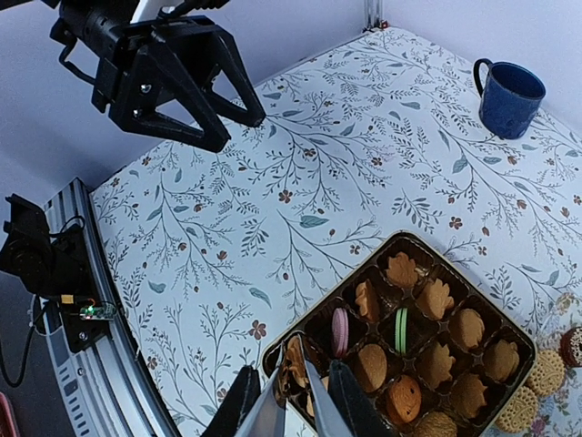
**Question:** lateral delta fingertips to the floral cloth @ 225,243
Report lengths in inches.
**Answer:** Left: 3.1in.

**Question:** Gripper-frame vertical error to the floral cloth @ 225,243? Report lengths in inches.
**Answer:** Down: 3.7in.

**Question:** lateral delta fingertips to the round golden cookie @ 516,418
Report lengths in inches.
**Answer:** Right: 8.2in.

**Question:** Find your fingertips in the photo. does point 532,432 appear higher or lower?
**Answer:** Lower.

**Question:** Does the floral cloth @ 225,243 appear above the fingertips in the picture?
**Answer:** Yes.

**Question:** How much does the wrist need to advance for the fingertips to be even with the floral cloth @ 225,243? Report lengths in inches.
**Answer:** ~9.8in.

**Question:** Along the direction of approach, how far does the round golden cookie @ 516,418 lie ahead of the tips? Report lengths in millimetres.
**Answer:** ~32mm.

